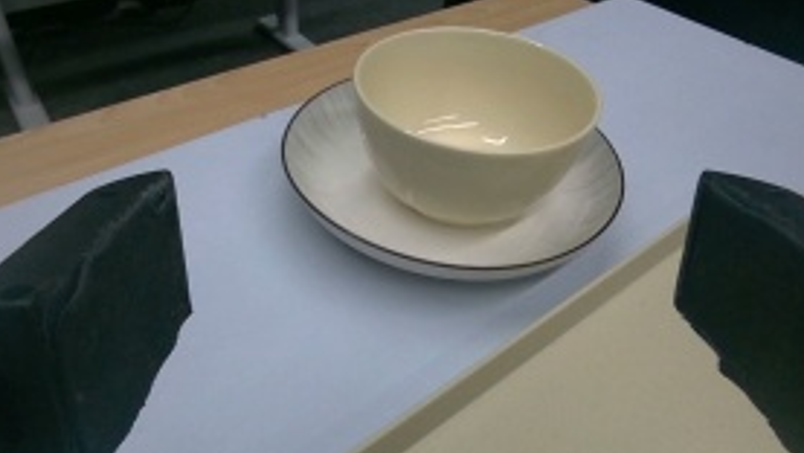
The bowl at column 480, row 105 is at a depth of 36.5cm.
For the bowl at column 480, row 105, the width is 11.3cm.
